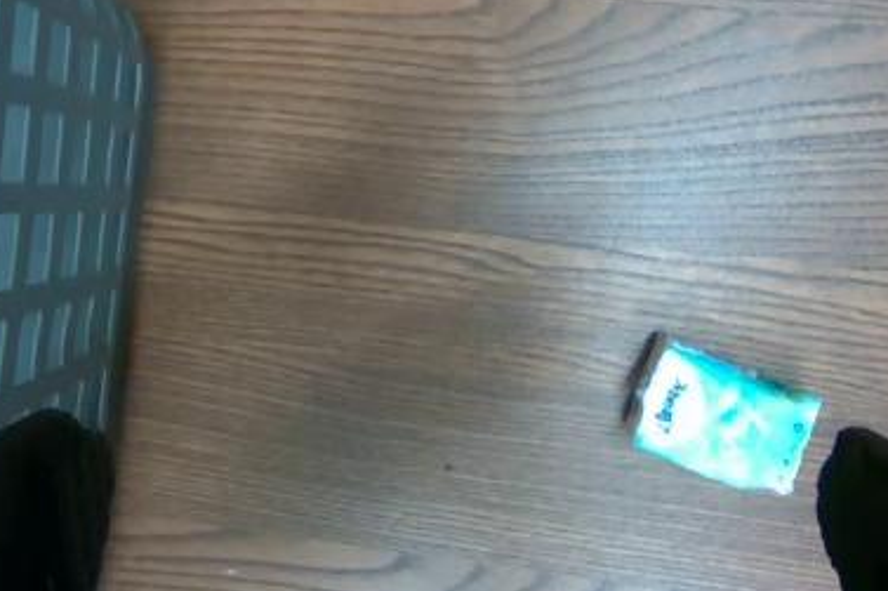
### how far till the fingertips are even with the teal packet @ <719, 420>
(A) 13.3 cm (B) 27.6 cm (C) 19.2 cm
(C) 19.2 cm

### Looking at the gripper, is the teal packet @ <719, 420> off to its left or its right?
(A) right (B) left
(A) right

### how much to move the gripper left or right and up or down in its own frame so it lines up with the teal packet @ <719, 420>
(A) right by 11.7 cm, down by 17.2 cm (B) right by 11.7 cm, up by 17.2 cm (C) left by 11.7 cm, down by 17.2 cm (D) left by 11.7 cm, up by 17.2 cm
(A) right by 11.7 cm, down by 17.2 cm

